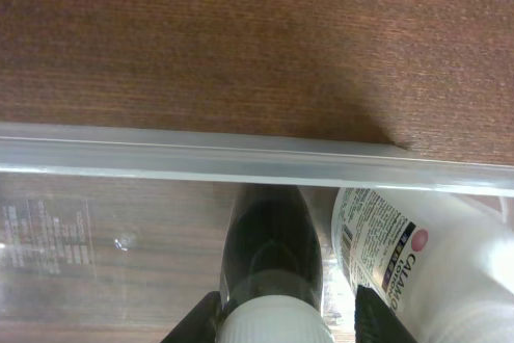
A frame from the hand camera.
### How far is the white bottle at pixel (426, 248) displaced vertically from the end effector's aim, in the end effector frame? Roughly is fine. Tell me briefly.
You need 2 cm up.

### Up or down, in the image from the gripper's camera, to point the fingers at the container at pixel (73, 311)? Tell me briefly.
Down from the camera's view.

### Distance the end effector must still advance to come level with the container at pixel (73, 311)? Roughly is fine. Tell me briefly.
Close to 7 cm.

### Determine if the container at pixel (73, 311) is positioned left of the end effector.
Yes.

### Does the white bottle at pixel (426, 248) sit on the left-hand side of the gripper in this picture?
No.

